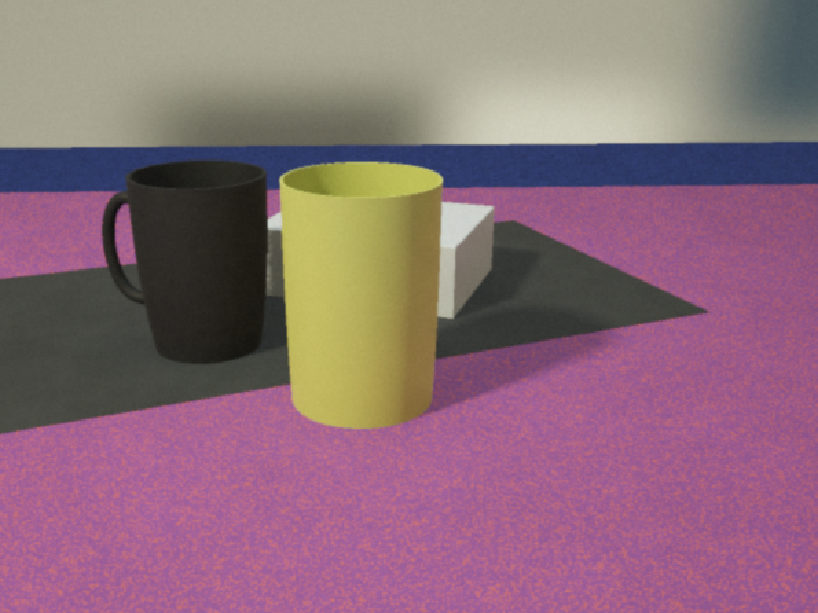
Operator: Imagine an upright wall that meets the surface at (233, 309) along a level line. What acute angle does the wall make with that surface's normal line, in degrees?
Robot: 84°
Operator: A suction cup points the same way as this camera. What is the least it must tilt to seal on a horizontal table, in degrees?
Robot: 70°
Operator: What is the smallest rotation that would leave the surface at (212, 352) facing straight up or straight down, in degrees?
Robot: 81°
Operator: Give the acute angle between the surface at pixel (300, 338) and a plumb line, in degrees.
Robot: 2°
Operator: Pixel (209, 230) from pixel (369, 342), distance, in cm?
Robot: 15 centimeters
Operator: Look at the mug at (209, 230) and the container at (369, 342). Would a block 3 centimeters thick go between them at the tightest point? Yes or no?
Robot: yes
